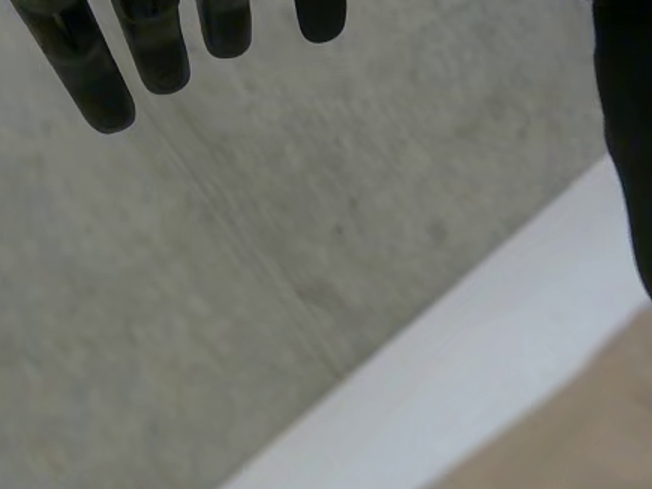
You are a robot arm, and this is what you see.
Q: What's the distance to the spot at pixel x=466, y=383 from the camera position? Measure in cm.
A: 51 centimeters
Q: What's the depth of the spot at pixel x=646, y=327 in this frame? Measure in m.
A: 0.42 meters
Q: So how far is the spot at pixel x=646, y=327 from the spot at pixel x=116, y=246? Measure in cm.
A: 52 centimeters
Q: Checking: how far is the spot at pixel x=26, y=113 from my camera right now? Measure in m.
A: 0.63 meters
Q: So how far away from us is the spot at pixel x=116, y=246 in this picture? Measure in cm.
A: 64 centimeters
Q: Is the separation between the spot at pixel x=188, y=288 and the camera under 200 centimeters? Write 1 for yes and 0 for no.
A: 1
